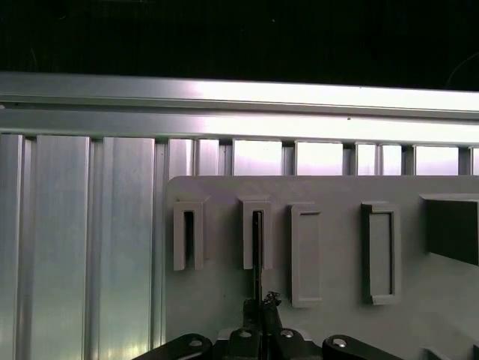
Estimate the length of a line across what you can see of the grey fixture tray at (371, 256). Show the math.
Physical size ≈ 10.1 cm
Opposite edges: (322, 177), (322, 340)
Size in pixels = 340 - 177 = 163 px
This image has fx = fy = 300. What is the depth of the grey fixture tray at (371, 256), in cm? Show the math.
Distance = focal length · physical size / size in pixels = 300 · 10.1 / 163 = 18.6 cm
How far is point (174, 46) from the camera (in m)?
0.972
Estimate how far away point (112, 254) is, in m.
0.180
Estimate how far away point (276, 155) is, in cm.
18.7
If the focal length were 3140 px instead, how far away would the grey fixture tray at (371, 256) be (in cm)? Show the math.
Distance = focal length · physical size / size in pixels = 3140 · 10.1 / 163 = 194.6 cm
